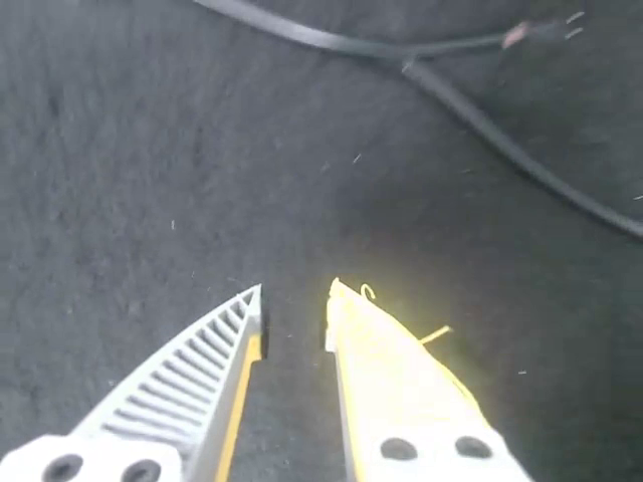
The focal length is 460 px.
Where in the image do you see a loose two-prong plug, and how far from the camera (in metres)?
(523, 35), 0.170 metres

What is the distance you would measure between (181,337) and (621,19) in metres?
0.19

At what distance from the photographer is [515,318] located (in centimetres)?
17.3

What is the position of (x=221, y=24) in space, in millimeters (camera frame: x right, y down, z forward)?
(-35, -81, 179)

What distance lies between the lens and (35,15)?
7.32 inches

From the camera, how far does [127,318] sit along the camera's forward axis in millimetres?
185

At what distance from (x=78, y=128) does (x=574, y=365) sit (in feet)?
0.70

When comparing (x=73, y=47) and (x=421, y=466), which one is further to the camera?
(x=73, y=47)

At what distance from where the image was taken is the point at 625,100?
16.8cm

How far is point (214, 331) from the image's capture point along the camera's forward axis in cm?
11.1

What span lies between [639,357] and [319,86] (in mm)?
157

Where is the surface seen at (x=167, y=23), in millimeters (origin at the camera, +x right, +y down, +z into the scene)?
(-56, -83, 181)

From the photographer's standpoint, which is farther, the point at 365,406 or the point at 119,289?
the point at 119,289

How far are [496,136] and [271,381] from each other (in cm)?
12.8

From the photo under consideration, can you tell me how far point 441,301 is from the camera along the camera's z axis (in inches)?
6.90

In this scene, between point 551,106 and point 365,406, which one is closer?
point 365,406

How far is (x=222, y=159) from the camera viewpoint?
181 mm

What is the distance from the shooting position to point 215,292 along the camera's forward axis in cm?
18.2
